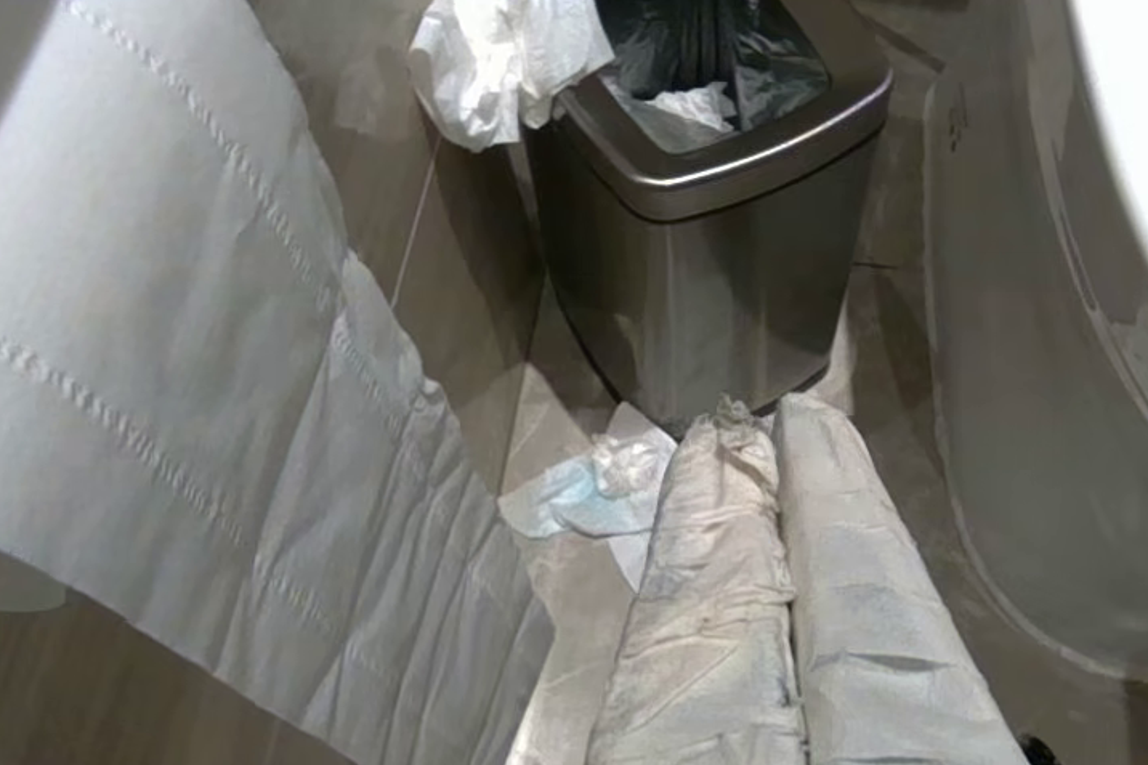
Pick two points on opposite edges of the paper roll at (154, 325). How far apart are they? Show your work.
Real span ≈ 9.5 cm
Opposite edges: (38, 579), (278, 59)
Span in the image = √((278 − 38)² + (579 − 59)²) = 573 px
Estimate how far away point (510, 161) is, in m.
0.717
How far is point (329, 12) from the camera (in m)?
0.432
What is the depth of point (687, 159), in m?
0.551
